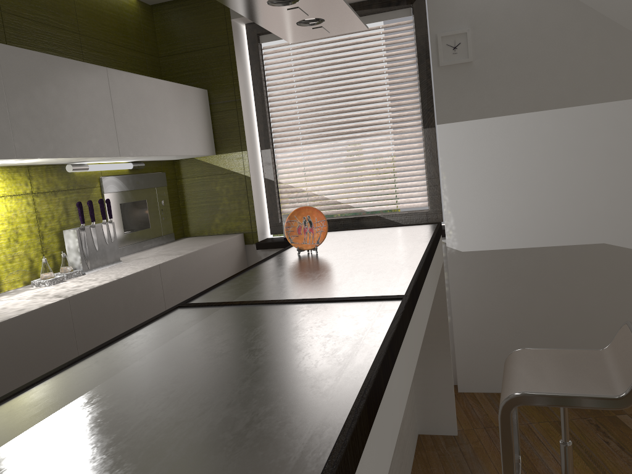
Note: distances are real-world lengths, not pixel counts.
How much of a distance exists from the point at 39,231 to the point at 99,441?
212 centimetres

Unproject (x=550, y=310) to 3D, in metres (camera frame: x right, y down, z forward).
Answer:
(1.36, 0.42, 3.18)

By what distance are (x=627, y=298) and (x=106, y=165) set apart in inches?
118

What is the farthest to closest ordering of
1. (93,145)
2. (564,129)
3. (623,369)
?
(564,129)
(93,145)
(623,369)

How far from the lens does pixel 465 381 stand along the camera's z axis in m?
3.38

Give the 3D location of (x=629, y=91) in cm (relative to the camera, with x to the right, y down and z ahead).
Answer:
(166, -77, 290)

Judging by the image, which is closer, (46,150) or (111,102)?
(46,150)

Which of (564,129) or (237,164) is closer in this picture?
(564,129)

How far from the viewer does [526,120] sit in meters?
3.06

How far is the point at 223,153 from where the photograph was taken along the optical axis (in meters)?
3.70

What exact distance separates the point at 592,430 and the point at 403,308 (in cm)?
211

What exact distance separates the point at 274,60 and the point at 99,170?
10.8 meters

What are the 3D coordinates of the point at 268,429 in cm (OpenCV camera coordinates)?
(-7, 26, 75)

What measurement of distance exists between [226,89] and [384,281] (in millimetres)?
2453

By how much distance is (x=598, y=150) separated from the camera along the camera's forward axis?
2983 millimetres

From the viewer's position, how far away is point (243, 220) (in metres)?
3.74

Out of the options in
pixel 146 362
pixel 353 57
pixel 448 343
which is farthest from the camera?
pixel 353 57

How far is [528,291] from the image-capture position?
10.5 ft

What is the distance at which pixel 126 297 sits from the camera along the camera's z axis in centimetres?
246

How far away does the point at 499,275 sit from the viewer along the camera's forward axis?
127 inches

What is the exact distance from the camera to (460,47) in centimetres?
308

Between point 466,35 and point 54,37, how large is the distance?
2.19m

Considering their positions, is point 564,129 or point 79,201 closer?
point 79,201
